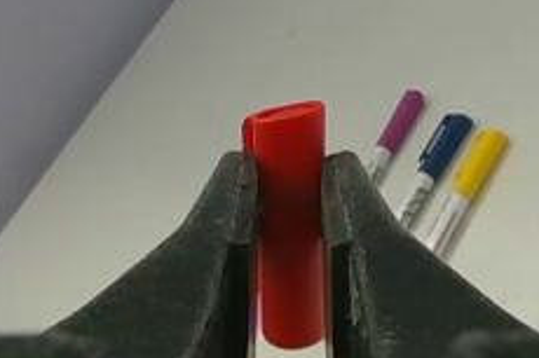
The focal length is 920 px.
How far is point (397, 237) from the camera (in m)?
0.104
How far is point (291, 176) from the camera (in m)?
0.144
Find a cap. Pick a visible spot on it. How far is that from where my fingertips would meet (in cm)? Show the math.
Where the fingertips would meet: at (292, 173), depth ≈ 15.0 cm
Cap: at (287, 132), depth ≈ 14.2 cm
Ahead = object depth - fingertip depth = 14.2 - 15.0 = -0.8 cm
Right of the fingertips ≈ -0.1 cm
Down from the fingertips ≈ -0.7 cm
Distance = √(ahead² + right² + down²) = √((-0.8)² + (-0.1)² + (-0.7)²) = 1.1 cm
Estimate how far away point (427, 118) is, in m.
0.526
